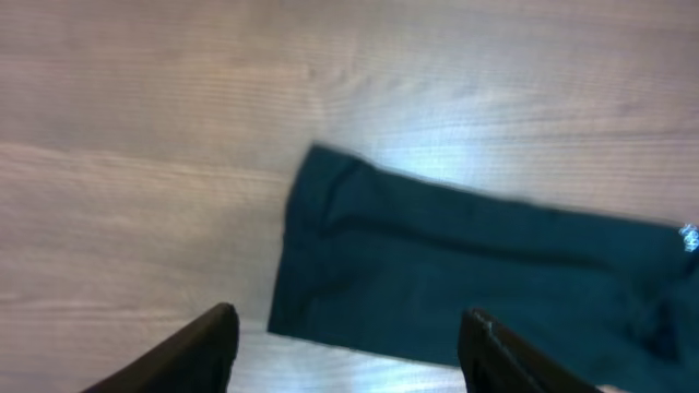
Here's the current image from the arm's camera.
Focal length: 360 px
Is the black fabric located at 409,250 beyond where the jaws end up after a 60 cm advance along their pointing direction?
no
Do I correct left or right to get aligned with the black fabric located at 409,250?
Relative to the end effector, the black fabric located at 409,250 falls on the right.
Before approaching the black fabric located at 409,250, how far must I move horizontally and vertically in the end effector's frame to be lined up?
The alignment correction needed for the black fabric located at 409,250 in the gripper frame is 6.5 cm right and 15.4 cm down.
